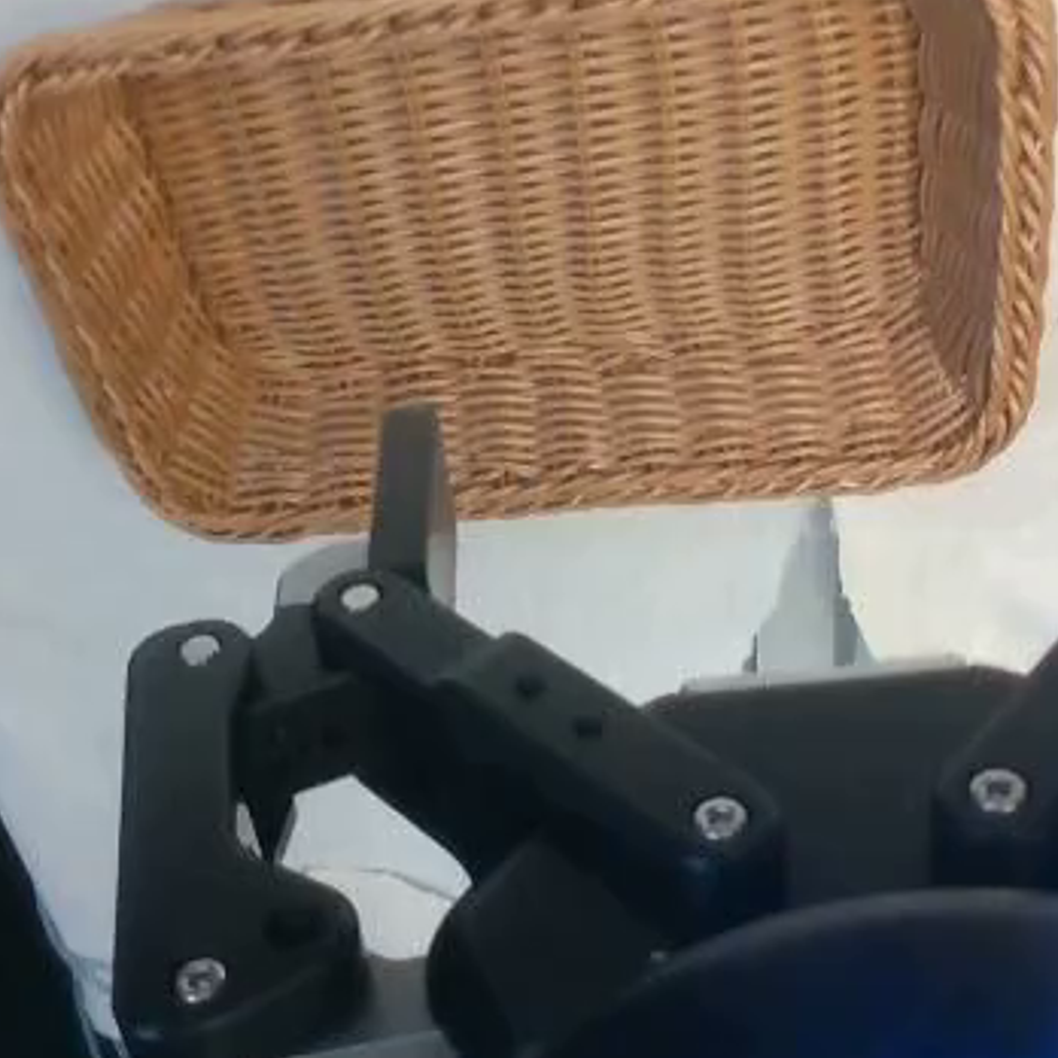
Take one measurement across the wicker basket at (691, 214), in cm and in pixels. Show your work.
Physical span ≈ 29.4 cm
Opposite edges: (43, 300), (1051, 180)
Span in pixels = √((1051 − 43)² + (300 − 180)²) = 1015 px
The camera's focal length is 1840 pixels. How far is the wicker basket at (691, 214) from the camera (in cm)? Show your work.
Distance from the camera = focal length × physical span / span in pixels = 1840 × 29.4 / 1015 = 53.3 cm
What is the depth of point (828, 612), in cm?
73.5
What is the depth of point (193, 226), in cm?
59.3
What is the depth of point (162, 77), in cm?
55.6
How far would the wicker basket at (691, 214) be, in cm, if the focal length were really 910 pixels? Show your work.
Distance from the camera = focal length × physical span / span in pixels = 910 × 29.4 / 1015 = 26.4 cm
